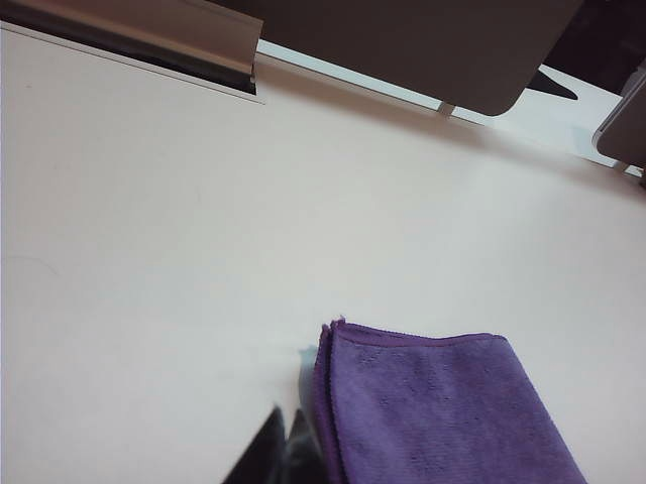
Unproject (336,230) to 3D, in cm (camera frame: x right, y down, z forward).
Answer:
(0.4, -1.1, 39.2)

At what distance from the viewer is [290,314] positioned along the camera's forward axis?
30.2cm

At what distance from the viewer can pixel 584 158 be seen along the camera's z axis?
848 millimetres

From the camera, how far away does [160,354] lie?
0.246 m

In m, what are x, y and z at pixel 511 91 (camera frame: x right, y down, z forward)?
(0.277, -0.235, 0.711)

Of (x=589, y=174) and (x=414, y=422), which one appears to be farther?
(x=589, y=174)

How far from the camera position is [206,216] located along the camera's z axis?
1.124ft

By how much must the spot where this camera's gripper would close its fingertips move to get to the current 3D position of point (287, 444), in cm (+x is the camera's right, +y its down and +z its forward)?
(-1.3, 6.5, 14.0)

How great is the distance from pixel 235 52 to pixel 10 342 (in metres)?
0.459

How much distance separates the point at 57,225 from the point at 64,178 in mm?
48

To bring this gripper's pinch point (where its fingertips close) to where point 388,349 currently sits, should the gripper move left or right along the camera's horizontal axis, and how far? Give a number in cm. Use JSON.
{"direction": "right", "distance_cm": 4.6}

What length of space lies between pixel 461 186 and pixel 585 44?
2508 millimetres

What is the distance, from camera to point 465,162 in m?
0.618

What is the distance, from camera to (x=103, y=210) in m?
0.308

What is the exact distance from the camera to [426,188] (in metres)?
0.516

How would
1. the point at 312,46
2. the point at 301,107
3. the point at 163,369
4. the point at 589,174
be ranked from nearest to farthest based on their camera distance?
the point at 163,369 < the point at 301,107 < the point at 312,46 < the point at 589,174

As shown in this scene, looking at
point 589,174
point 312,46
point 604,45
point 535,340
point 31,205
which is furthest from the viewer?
point 604,45

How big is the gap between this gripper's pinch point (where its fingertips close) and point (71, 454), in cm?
15.3

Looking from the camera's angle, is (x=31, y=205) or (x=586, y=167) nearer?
(x=31, y=205)

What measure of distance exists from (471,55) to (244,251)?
504 millimetres

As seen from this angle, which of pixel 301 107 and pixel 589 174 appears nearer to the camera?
pixel 301 107

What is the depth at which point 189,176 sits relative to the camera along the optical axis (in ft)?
1.217

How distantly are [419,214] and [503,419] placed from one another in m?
0.231

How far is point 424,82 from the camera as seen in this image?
68.0 cm

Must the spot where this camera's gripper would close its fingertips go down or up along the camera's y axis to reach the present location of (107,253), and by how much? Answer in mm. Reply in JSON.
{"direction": "up", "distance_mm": 32}

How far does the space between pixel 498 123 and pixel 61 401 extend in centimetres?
78.1

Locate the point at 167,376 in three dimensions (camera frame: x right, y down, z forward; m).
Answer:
(-0.085, 0.069, 0.239)
